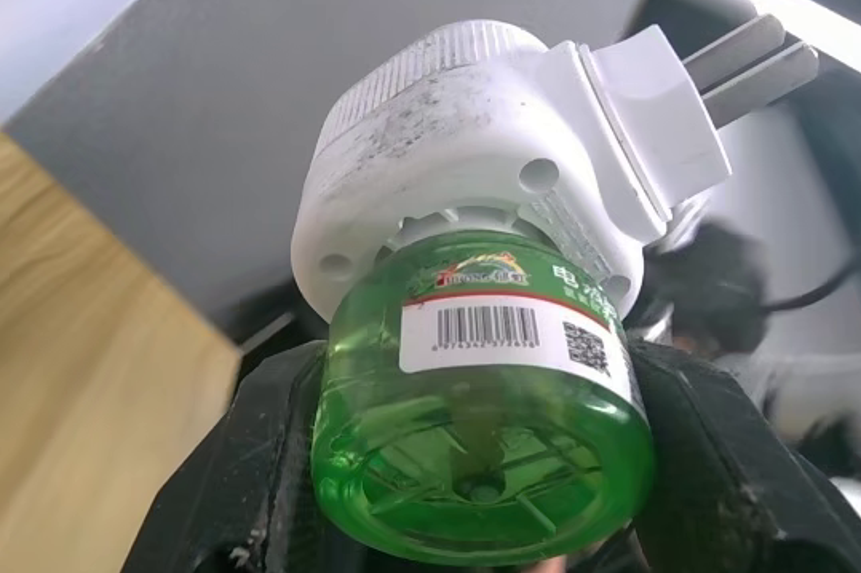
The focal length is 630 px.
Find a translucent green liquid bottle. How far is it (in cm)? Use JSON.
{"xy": [480, 438], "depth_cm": 6.8}
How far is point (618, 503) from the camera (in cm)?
7.6
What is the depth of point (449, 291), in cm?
7.4
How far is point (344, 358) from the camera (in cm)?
7.6
